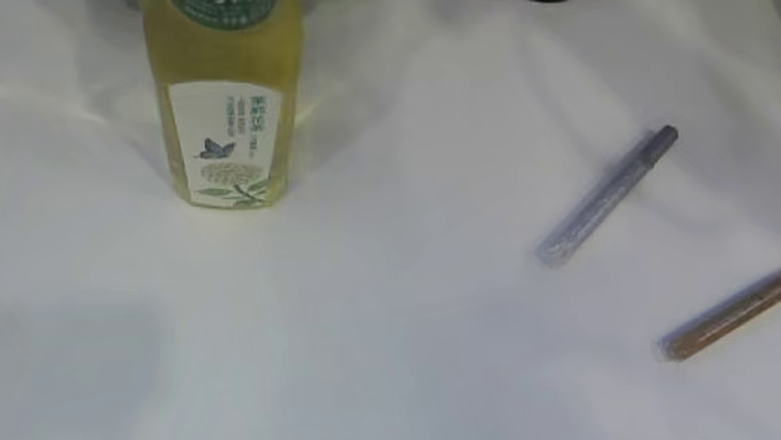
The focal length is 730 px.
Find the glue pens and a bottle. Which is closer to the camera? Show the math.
Glue pens: pixel (744, 308), depth ≈ 44.8 cm
Bottle: pixel (224, 92), depth ≈ 28.7 cm
Compare the depths: 28.7 < 44.8
Closer to the camera: bottle
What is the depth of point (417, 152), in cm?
43.7
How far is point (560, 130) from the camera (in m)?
0.464
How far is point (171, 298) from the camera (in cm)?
38.1
